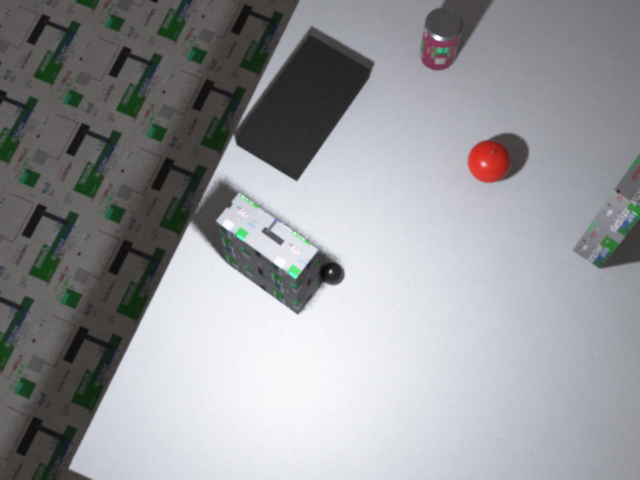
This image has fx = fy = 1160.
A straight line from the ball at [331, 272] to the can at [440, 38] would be forty-five centimetres long.
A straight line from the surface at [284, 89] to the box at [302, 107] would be five centimetres long.
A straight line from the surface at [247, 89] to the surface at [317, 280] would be one hundred twenty centimetres long.
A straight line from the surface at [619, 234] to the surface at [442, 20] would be forty-nine centimetres long.
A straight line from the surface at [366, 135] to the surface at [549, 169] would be thirty-three centimetres long.
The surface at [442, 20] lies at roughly two hundred two centimetres from the camera.
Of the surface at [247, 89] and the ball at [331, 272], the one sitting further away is the surface at [247, 89].
